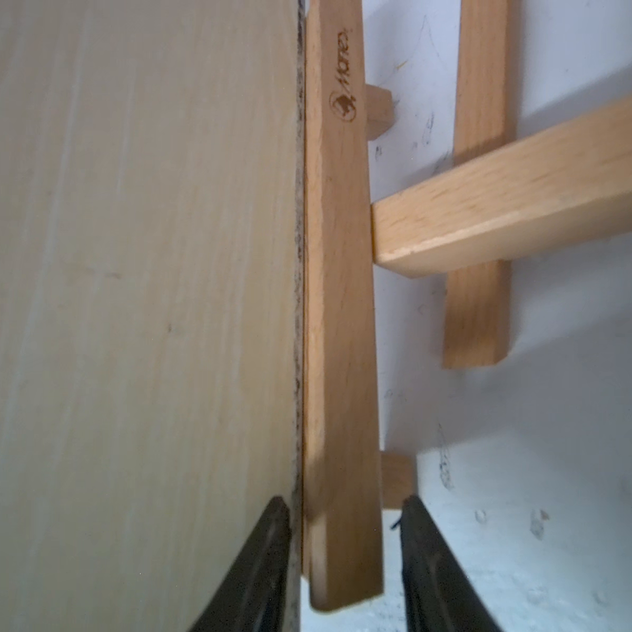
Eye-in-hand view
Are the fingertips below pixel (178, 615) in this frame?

No.

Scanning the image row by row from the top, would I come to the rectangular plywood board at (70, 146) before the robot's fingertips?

Yes.

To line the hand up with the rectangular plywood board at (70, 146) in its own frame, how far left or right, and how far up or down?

Left 6.9 cm / up 8.3 cm.

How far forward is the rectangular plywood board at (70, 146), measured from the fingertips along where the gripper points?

About 3.3 cm.

